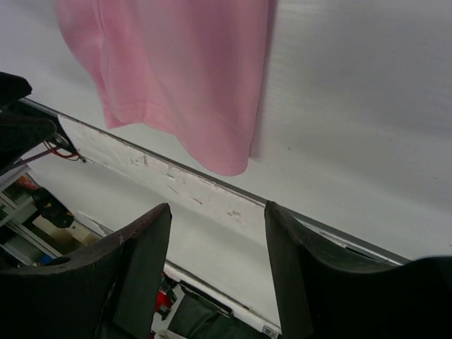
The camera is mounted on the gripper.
How far is the pink cloth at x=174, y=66 displaced sideways from the gripper fingers?
left: 29 millimetres

If the hand keeps moving straight where it points, how far until the fingertips are level with the pink cloth?
91 millimetres

